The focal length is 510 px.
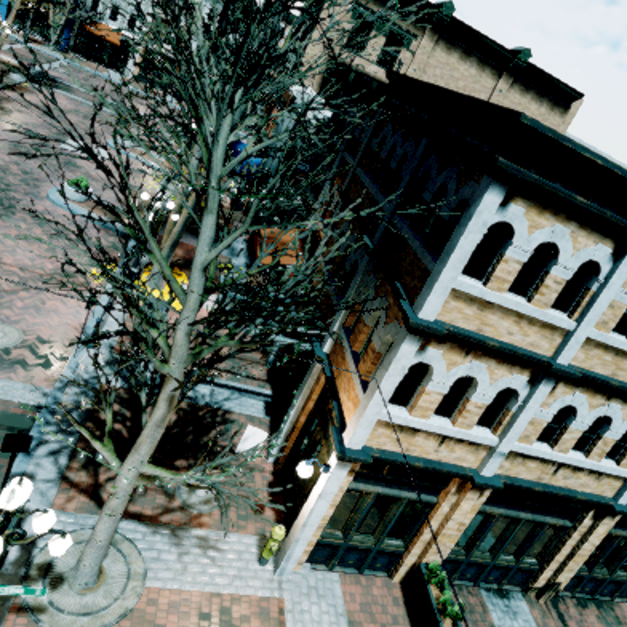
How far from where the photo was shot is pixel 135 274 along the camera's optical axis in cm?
1713

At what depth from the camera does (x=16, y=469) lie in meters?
10.8

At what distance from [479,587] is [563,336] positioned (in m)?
7.07

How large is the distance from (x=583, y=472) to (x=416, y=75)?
846 inches

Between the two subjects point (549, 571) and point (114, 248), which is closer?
point (549, 571)

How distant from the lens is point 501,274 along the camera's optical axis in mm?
8206

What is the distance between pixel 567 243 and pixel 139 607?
940 cm

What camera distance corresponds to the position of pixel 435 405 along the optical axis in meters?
9.46

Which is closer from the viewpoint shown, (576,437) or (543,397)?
(543,397)

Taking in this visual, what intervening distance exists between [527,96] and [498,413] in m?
23.5

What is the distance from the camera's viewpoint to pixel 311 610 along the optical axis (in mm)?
10582

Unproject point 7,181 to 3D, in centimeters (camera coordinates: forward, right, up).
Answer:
(2106, -1177, 530)

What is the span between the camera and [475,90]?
26.2 meters

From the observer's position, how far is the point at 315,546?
11192 millimetres

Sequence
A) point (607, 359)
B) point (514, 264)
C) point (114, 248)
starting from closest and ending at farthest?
point (514, 264) → point (607, 359) → point (114, 248)

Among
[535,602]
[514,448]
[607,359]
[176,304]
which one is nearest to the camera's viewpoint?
[607,359]

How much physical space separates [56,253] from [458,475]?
1475 cm

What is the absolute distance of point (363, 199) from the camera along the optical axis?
12.9m

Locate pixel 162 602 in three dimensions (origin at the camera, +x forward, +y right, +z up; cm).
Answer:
(975, -249, -488)

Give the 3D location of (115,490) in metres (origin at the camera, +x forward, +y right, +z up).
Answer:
(8.55, -2.93, -2.62)

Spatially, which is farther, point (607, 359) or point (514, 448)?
point (514, 448)

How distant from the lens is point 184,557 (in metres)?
10.6

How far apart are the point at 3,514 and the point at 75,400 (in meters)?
6.90
